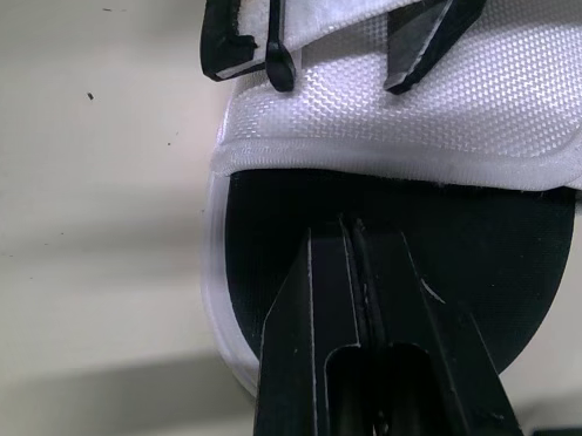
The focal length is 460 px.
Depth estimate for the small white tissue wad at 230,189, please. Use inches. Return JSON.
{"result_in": null}
